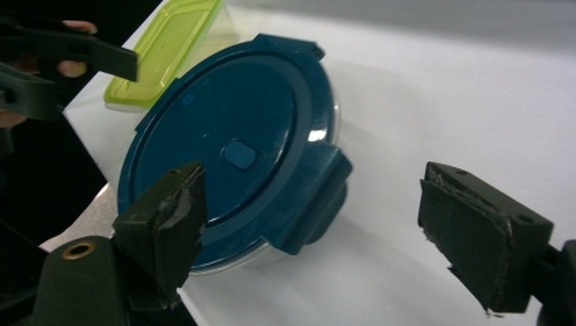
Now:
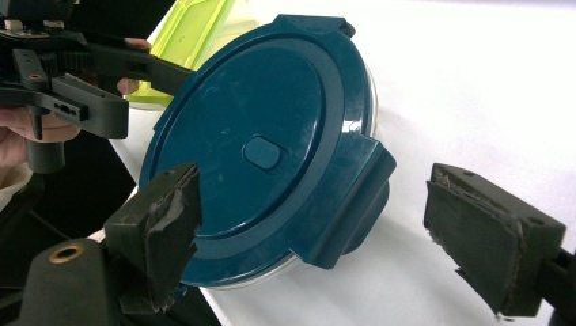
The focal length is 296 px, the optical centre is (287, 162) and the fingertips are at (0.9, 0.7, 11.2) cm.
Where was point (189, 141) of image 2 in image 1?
[172, 142]
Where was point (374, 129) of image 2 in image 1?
[336, 138]
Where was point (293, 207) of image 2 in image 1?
[265, 201]
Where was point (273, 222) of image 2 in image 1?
[248, 214]
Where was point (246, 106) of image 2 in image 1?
[226, 113]
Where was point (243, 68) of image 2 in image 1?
[224, 79]
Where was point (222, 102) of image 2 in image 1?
[203, 108]
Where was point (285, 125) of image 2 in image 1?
[261, 131]
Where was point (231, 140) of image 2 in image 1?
[212, 143]
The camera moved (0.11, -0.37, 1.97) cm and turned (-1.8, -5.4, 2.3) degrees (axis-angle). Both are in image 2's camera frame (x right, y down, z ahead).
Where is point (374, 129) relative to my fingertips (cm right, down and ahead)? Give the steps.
Match in image 1: (336, 138)
Lens distortion: small
Corrected for the turn = (336, 138) rotated by (1.8, 5.4, -2.3) degrees = (364, 125)
Disparity in x = 364 - 374 = -10 px
Pixels from centre = 364 - 287 = 77 px
Depth = (focal length * move right - pixels from centre * move ahead) / disparity = (296 * 0.11 - 77 * 1.97) / (-10) = (32.56 - 151.69) / (-10) = -119.13 / (-10) = 11.9 cm
Right of the camera = (x - centre x) * depth / focal length = (374 - 287) * 11.9 / 296 = 3.5 cm
Down from the camera = (y - centre y) * depth / focal length = (129 - 162) * 11.9 / 296 = -1.3 cm
Offset = (right, down, depth) - fingertips = (3.5, -1.3, 11.9) - (0.9, 0.7, 11.2) = (2.6, -2.0, 0.7) cm
Would closing now pinch that exact spot? maybe
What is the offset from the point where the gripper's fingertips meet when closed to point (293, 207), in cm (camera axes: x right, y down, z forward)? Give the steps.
Match in image 1: (265, 201)
Lens distortion: small
Corrected for the turn = (265, 201) rotated by (1.8, 5.4, -2.3) degrees = (294, 192)
Disparity in y = 192 - 207 = -15 px
Pixels from centre = 192 - 162 = 30 px
Depth = (focal length * move down - pixels from centre * move ahead) / disparity = (296 * (-0.37) - 30 * 1.97) / (-15) = (-109.52 - 59.1) / (-15) = -168.62 / (-15) = 11.2 cm
Right of the camera = (x - centre x) * depth / focal length = (293 - 287) * 11.2 / 296 = 0.2 cm
Down from the camera = (y - centre y) * depth / focal length = (207 - 162) * 11.2 / 296 = 1.7 cm
Offset = (right, down, depth) - fingertips = (0.2, 1.7, 11.2) - (0.9, 0.7, 11.2) = (-0.7, 1.0, 0.0) cm
Would closing now pinch that exact spot? maybe
